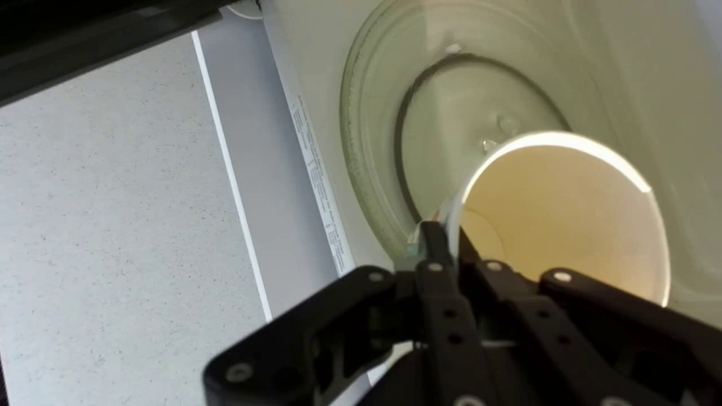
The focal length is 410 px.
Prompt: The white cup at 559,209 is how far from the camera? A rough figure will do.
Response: 8 in or so.

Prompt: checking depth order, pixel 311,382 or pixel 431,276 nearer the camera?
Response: Pixel 311,382, it seems.

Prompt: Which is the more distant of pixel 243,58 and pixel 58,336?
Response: Pixel 58,336, I'd say.

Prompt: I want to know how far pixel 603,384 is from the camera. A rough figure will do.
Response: Maybe 3 in.

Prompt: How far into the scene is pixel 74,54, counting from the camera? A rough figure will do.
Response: About 10 in from the camera.

